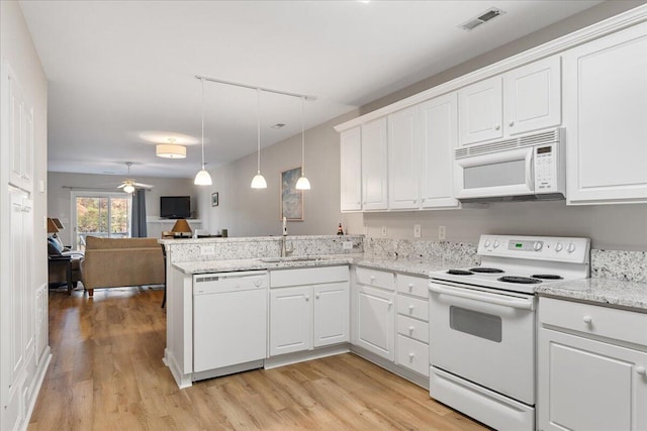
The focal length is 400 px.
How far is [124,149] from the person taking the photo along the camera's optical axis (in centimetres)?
711

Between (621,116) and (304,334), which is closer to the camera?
(621,116)

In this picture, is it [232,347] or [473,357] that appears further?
[232,347]

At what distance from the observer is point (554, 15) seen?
2543mm

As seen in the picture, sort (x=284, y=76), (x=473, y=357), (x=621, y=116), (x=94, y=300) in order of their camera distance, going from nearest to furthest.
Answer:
(x=621, y=116) → (x=473, y=357) → (x=284, y=76) → (x=94, y=300)

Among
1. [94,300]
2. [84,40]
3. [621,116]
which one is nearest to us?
[621,116]

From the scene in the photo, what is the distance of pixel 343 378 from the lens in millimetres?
3098

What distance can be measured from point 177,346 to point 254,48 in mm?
2370

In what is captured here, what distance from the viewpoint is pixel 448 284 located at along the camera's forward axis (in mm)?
2562

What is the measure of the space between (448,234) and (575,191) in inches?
49.3

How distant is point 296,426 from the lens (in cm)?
238

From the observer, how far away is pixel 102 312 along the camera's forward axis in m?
5.29

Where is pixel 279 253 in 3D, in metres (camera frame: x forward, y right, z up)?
(3.82, -0.42, -0.37)

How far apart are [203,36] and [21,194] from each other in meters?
1.54

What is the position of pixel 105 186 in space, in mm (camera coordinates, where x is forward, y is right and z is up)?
(10797, -5870, 790)

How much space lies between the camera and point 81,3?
2400 mm

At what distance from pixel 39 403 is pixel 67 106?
3.26 metres

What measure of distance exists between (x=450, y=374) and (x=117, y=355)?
2.87 meters

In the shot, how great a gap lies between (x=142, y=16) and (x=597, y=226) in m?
3.08

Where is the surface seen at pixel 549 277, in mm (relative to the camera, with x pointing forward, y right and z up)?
(2404, 1356, -370)

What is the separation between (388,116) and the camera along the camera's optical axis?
3584 millimetres

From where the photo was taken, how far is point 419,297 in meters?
2.88
